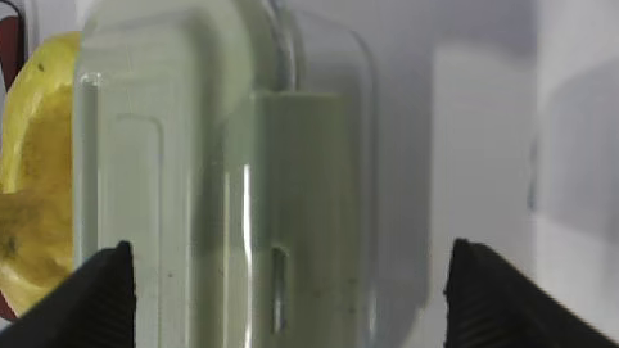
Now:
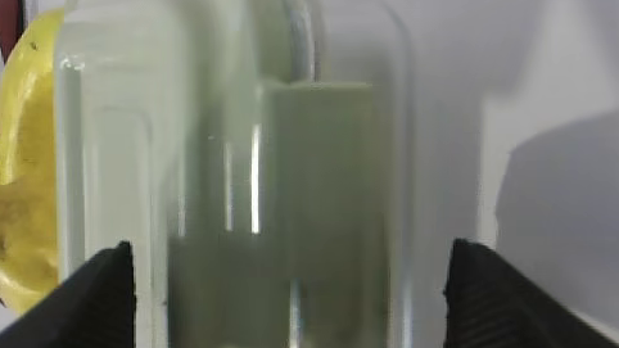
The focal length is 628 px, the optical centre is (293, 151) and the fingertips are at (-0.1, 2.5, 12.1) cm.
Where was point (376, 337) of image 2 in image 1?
[345, 301]
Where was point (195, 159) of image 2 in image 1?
[200, 158]
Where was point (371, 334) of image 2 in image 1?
[340, 297]
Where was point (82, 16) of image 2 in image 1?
[100, 40]
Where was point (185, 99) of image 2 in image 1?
[196, 105]
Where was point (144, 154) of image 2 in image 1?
[155, 156]
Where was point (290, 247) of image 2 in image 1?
[276, 225]
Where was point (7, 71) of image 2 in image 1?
[13, 91]
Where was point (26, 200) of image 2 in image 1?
[35, 205]
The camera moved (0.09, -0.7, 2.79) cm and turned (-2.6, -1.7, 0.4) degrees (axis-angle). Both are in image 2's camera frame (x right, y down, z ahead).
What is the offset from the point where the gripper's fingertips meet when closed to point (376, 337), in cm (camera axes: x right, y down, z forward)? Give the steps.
Same point in image 1: (345, 301)
Lens distortion: small
With the camera's turn undone = (345, 301) rotated by (2.6, 1.7, -0.4) degrees = (364, 271)
Shift in y = 271 - 337 = -66 px
Pixels from centre = 271 - 151 = 120 px
Depth = (focal length * move down - pixels from centre * move ahead) / shift = (628 * (-0.7) - 120 * 2.79) / (-66) = (-439.6 - 334.8) / (-66) = -774.4 / (-66) = 11.7 cm
Right of the camera = (x - centre x) * depth / focal length = (376 - 293) * 11.7 / 628 = 1.5 cm
Down from the camera = (y - centre y) * depth / focal length = (337 - 151) * 11.7 / 628 = 3.5 cm
From the fingertips = (right, down, depth) - fingertips = (1.5, 3.5, 11.7) - (-0.1, 2.5, 12.1) = (1.6, 1.0, -0.4) cm
Between the fingers? yes
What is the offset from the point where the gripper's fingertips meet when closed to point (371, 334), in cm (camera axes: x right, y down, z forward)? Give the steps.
Same point in image 1: (340, 297)
Lens distortion: small
With the camera's turn undone = (340, 297) rotated by (2.6, 1.7, -0.4) degrees = (359, 267)
Shift in y = 267 - 334 = -67 px
Pixels from centre = 267 - 151 = 116 px
Depth = (focal length * move down - pixels from centre * move ahead) / shift = (628 * (-0.7) - 116 * 2.79) / (-67) = (-439.6 - 323.64) / (-67) = -763.24 / (-67) = 11.4 cm
Right of the camera = (x - centre x) * depth / focal length = (371 - 293) * 11.4 / 628 = 1.4 cm
Down from the camera = (y - centre y) * depth / focal length = (334 - 151) * 11.4 / 628 = 3.3 cm
From the fingertips = (right, down, depth) - fingertips = (1.4, 3.3, 11.4) - (-0.1, 2.5, 12.1) = (1.5, 0.8, -0.7) cm
Between the fingers? yes
